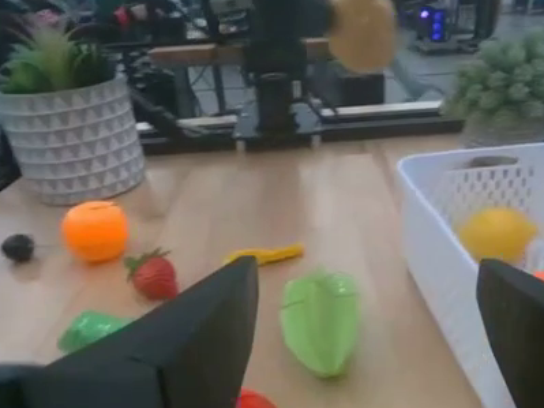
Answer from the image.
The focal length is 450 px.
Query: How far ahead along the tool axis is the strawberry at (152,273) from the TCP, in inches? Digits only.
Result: 7.8
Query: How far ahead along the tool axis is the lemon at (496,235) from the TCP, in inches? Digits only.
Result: 8.3
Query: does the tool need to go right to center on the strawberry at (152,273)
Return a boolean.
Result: false
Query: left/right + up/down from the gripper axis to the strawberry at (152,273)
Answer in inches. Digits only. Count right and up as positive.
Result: [-5.5, -4.0]
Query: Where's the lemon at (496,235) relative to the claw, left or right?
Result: right
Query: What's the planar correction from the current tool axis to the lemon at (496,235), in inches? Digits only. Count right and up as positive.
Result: [4.6, -3.0]
